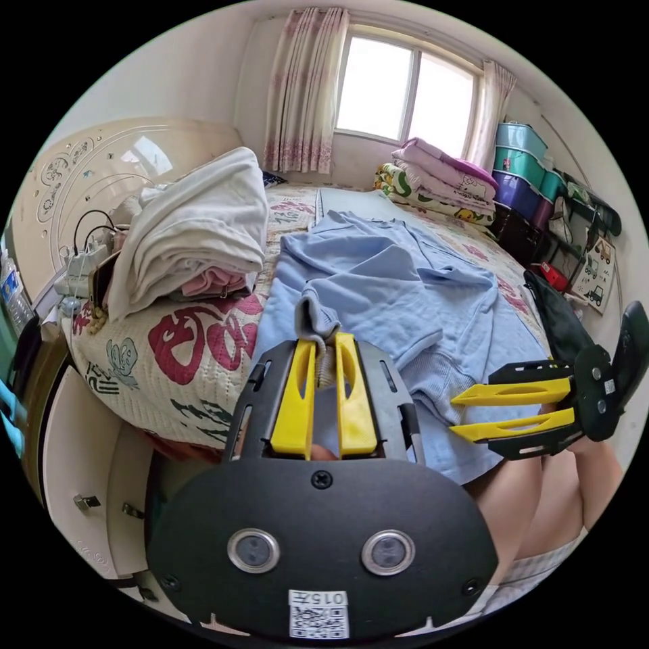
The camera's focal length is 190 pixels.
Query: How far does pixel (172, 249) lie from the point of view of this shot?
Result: It's 15.5 centimeters away.
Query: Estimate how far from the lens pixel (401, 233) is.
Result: Pixel (401, 233) sits about 54.9 centimeters away.
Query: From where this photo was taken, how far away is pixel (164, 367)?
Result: That's 18.1 centimeters.
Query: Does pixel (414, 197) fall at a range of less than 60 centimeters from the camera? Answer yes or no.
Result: No
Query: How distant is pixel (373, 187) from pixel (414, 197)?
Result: The distance is about 56.7 centimeters.
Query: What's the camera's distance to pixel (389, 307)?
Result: Roughly 27.8 centimeters.
